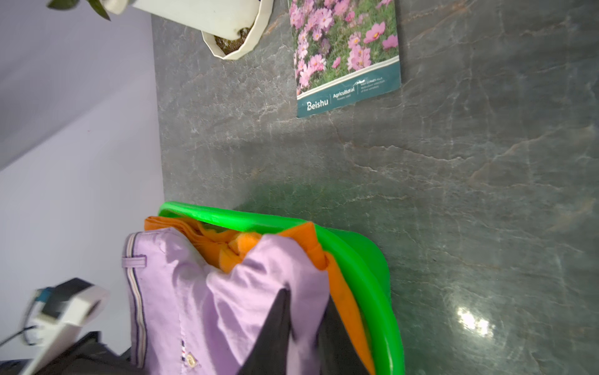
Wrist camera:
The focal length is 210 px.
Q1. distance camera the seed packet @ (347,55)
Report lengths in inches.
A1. 8

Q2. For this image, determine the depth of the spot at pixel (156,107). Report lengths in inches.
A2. 22

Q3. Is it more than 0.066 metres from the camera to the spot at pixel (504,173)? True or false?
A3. True.

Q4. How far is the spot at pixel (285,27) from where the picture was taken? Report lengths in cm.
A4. 25

